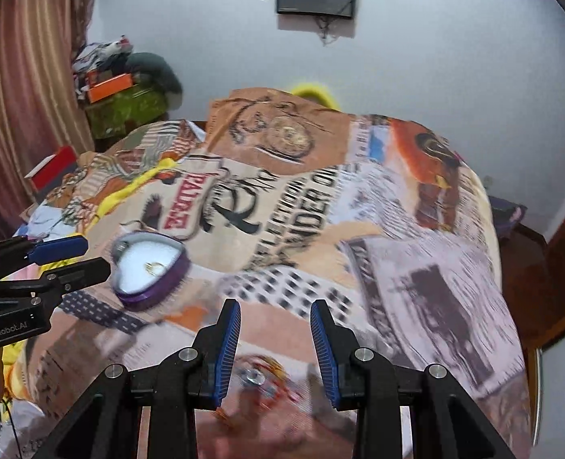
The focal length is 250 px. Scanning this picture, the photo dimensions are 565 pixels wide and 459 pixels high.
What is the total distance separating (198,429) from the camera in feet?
0.405

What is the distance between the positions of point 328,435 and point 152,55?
1.832 meters

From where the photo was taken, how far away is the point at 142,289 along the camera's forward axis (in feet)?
0.745

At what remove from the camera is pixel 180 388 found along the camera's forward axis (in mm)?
56

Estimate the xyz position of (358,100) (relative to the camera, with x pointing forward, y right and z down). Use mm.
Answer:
(1248, 436, -739)

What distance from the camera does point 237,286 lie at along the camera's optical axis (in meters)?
0.234

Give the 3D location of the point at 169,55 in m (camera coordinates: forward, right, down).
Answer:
(1.289, -0.757, -1.227)

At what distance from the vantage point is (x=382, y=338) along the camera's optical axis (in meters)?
0.207

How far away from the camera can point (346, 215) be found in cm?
34.2

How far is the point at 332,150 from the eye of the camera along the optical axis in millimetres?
640

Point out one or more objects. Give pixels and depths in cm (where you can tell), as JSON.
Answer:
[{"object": "orange box", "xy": [110, 87], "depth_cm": 104.7}, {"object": "heart box", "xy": [158, 294], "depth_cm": 24.6}, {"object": "blurred bangles", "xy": [258, 376]}]

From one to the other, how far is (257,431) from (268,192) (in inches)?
12.39

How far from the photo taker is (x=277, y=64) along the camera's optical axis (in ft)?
4.021

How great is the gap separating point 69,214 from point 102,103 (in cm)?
102.9

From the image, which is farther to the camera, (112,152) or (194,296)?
(112,152)

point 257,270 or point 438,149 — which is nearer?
point 257,270

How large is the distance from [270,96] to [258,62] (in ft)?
2.763

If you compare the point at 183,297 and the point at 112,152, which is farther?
the point at 112,152
